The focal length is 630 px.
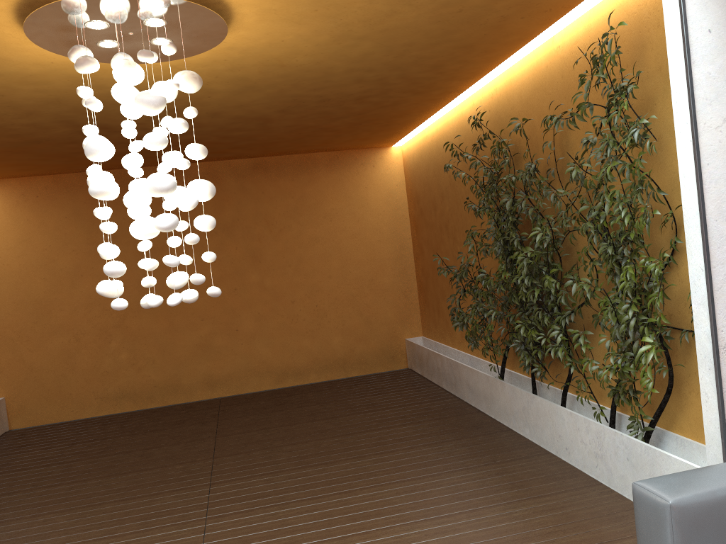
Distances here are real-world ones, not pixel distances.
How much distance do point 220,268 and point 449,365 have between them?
320 cm

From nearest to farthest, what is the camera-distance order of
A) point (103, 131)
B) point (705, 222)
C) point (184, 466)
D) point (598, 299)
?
point (705, 222), point (598, 299), point (184, 466), point (103, 131)

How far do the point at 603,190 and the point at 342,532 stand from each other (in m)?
2.68

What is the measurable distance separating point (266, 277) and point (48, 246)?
2.64 metres

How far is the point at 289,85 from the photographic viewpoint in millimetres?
4890

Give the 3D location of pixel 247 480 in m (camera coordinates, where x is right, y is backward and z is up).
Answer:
(-0.89, -4.81, -1.60)

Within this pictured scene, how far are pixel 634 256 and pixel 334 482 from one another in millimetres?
2585

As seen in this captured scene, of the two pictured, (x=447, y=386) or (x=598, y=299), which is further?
(x=447, y=386)

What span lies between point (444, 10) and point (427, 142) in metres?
3.68

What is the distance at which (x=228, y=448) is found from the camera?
18.8 ft

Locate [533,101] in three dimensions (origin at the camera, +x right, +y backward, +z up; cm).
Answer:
(130, -479, 130)

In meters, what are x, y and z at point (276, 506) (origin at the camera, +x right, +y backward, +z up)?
(-0.59, -4.24, -1.58)

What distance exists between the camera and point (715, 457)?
299 cm

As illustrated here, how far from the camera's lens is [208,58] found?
4041 mm

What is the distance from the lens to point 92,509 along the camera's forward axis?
15.0 feet

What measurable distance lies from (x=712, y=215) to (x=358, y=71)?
277cm

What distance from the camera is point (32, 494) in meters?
5.07

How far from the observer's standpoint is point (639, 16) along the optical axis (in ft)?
11.5

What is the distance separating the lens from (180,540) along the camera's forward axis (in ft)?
12.7

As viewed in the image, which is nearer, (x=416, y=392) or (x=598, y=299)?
(x=598, y=299)

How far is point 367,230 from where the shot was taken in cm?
840

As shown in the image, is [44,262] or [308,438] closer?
[308,438]

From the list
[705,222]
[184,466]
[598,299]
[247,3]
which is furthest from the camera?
[184,466]
